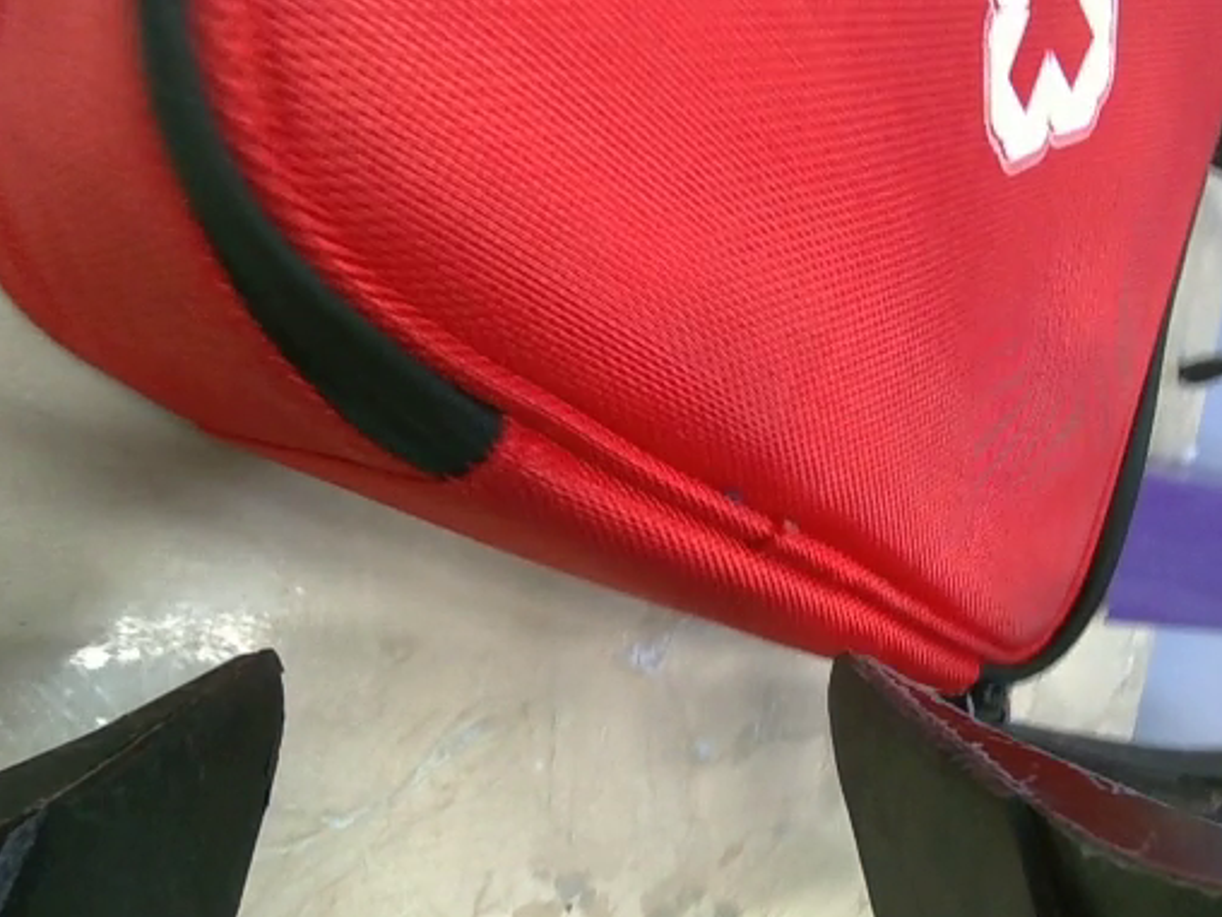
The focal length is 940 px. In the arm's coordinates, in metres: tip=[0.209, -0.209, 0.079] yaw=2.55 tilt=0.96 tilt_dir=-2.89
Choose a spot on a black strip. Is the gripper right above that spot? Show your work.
Black strip: pixel (388, 395)
Going straight down, the gripper lands at: (337, 591)
Offset right in the picture: about -0.037 m (as if seen from straight overhead; perspective puts the point's pixel right of the landing spot)
Offset up in the picture: about 0.045 m
Picture right, in the arm's axes = (cos(yaw), sin(yaw)) = (cos(2.55), sin(2.55)) = (-0.830, 0.558)
Picture up, in the arm's axes = (-sin(yaw), cos(yaw)) = (-0.558, -0.830)
Move = offset right * picture right + offset up * picture up = -0.037 * (-0.830, 0.558) + 0.045 * (-0.558, -0.830) = (0.006, -0.058) m
Goal = tip + move = (0.209, -0.209) + (0.006, -0.058) = (0.215, -0.267) m
Length of the move = sqrt(0.006^2 + (-0.058)^2) = 0.058 m
Lined up (within 0.02 m)? 0.058 >= 0.02, so no
